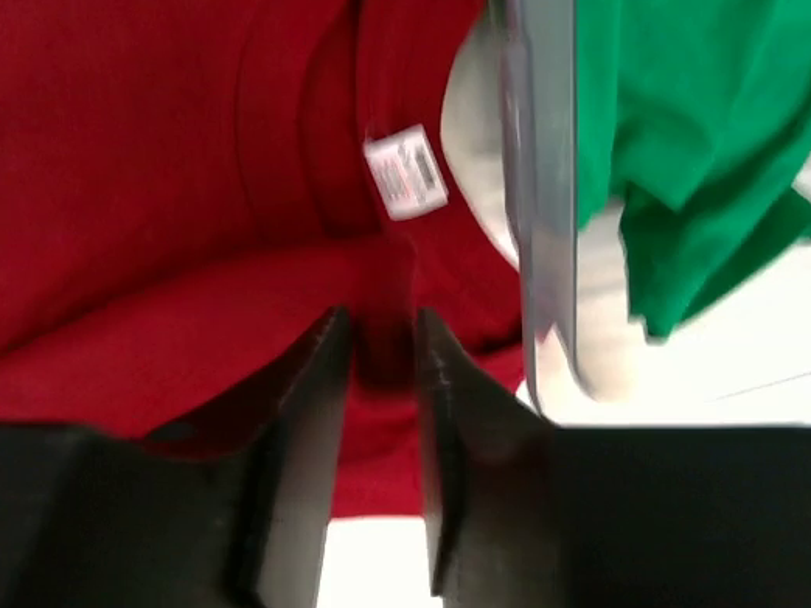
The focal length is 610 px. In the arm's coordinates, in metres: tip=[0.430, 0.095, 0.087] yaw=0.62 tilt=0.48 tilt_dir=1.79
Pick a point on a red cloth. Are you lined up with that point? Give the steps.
Red cloth: at (159, 58)
Spot straight below the gripper: (348, 217)
Gap right in the image ≈ -0.053 m
Gap up in the image ≈ 0.054 m
Image right, in the arm's axes = (cos(yaw), sin(yaw)) = (cos(0.62), sin(0.62)) = (0.814, 0.581)
Image up, in the arm's axes = (-sin(yaw), cos(yaw)) = (-0.581, 0.814)
Move = gap right · image right + gap up · image up = -0.053 · (0.814, 0.581) + 0.054 · (-0.581, 0.814) = (-0.075, 0.013) m
New position = tip + move = (0.430, 0.095) + (-0.075, 0.013) = (0.355, 0.108) m
Distance to move = √((-0.075)² + 0.013²) = 0.076 m
Lined up (within 0.02 m)? 0.076 ≥ 0.02, so no
